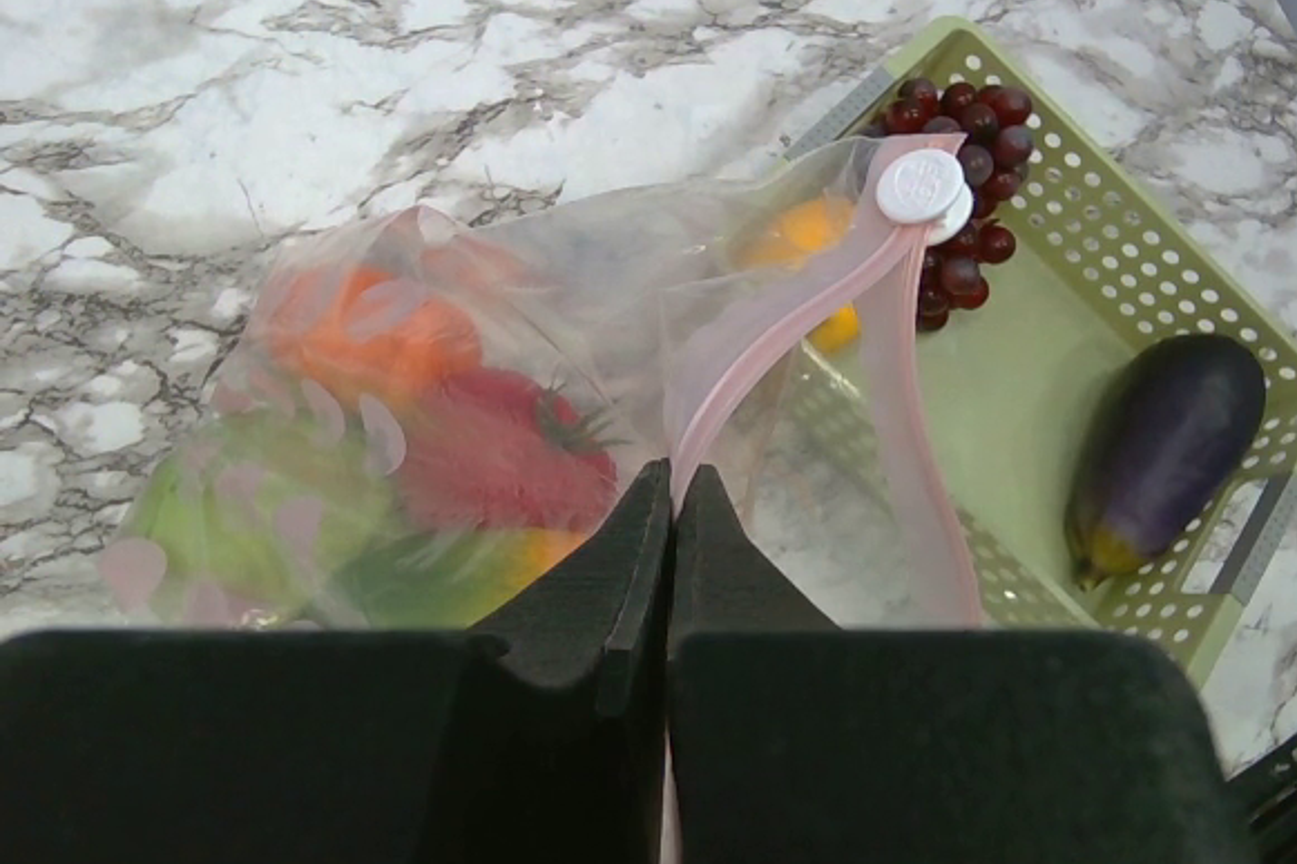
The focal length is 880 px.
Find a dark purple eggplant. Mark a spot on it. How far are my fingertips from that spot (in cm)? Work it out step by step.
Where the fingertips would meet: at (682, 483), depth ~ 14.9 cm
Dark purple eggplant: at (1161, 452), depth ~ 44.8 cm
Forward = object depth - fingertip depth = 44.8 - 14.9 = 29.9 cm
Right of the fingertips ~ 23.3 cm
Down from the fingertips ~ 2.2 cm
Total distance = sqrt(forward**2 + right**2 + down**2) = sqrt(29.9**2 + 23.3**2 + 2.2**2) = 38.0 cm
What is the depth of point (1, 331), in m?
0.36
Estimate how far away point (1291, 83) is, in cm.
65.1
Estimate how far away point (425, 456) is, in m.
0.31
